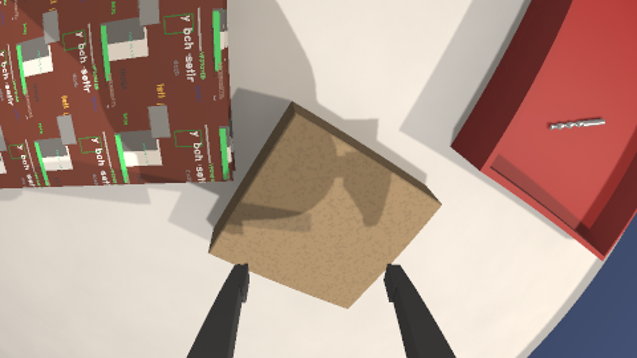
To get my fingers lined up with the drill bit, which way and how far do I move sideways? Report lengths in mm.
Right: 194 mm

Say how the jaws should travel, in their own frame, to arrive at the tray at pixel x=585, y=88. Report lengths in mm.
Right: 197 mm, up: 86 mm, forward: 73 mm

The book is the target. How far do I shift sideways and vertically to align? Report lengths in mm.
Left: 114 mm, up: 93 mm

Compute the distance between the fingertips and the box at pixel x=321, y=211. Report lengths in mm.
About 34 mm

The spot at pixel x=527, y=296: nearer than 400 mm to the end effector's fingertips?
Yes

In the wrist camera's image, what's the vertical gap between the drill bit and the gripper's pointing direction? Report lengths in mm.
Up: 60 mm

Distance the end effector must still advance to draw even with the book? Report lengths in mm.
About 35 mm

